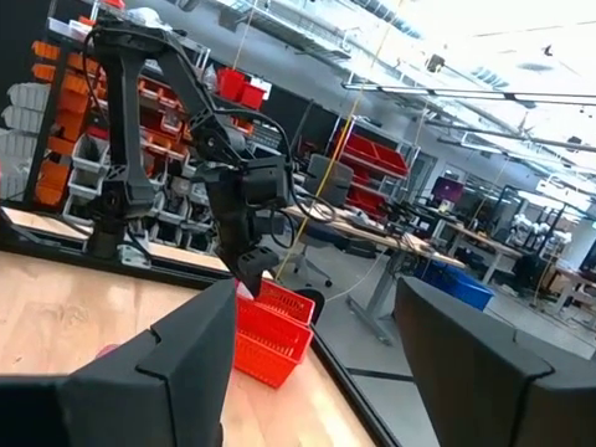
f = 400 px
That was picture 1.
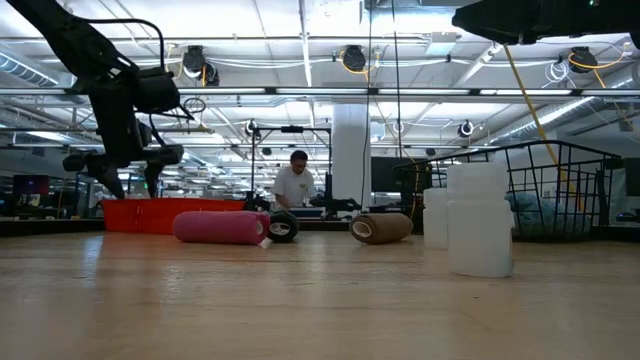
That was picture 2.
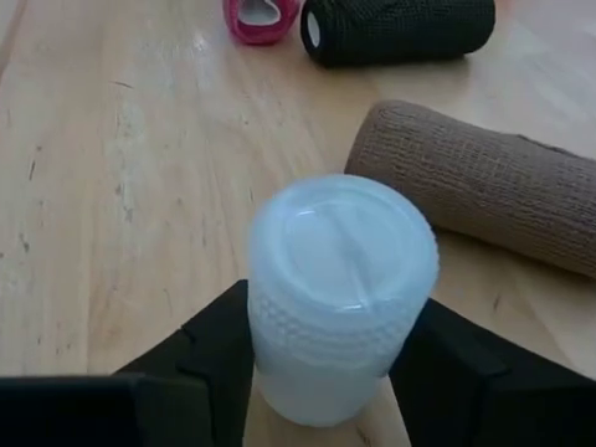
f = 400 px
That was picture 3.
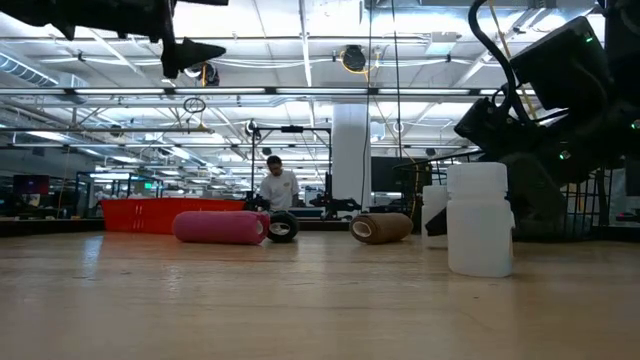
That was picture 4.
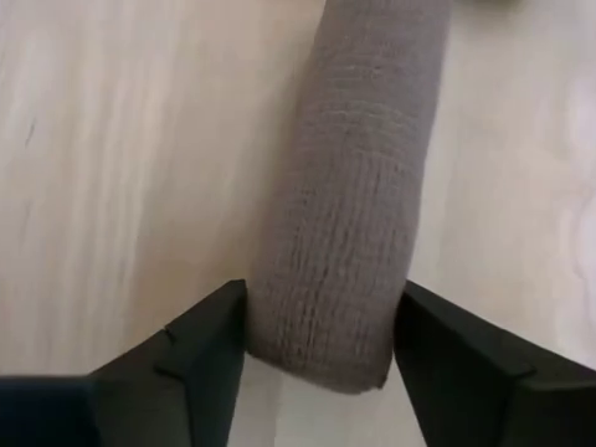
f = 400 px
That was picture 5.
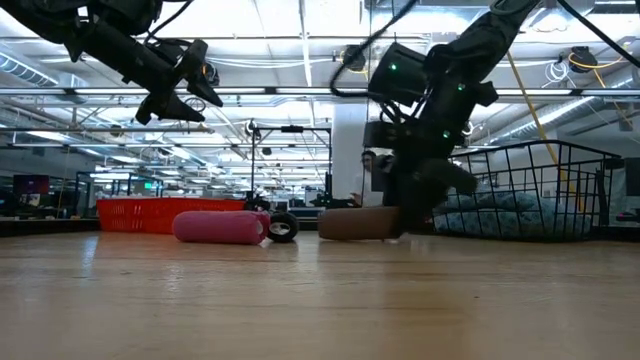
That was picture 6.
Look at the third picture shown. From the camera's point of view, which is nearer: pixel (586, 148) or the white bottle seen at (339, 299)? white bottle seen at (339, 299)
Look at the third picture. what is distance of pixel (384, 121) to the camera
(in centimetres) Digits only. 14
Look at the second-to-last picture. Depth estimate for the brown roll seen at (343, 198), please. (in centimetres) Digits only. 9
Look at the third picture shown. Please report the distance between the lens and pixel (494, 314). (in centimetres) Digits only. 14
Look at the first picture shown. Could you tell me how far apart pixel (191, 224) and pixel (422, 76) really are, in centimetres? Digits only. 427
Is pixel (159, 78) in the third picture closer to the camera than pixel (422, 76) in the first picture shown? Yes.
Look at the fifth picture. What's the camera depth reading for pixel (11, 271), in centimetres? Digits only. 11
